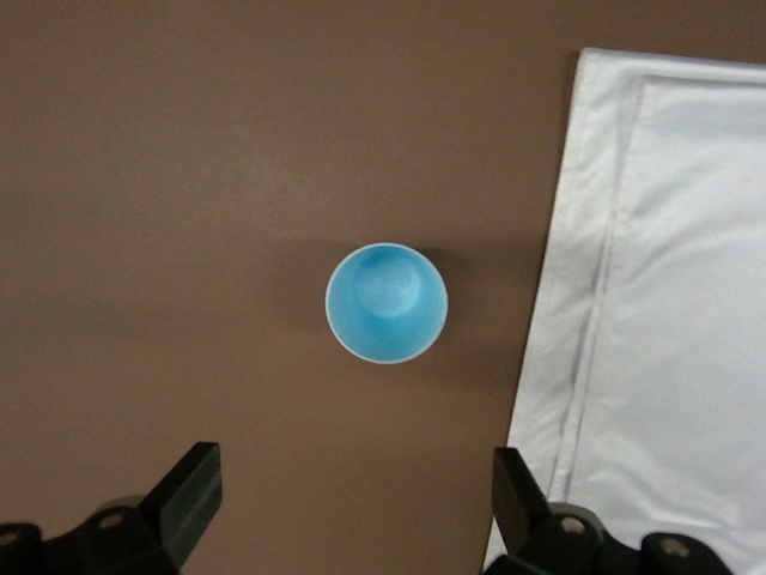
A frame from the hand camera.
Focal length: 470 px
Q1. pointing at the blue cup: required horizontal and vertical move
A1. right 1.0 cm; up 4.3 cm

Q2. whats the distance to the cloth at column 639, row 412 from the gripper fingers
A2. about 31.1 cm

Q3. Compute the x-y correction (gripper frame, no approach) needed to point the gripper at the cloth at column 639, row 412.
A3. right 21.9 cm; down 5.6 cm

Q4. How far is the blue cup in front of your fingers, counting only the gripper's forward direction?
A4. about 21.0 cm

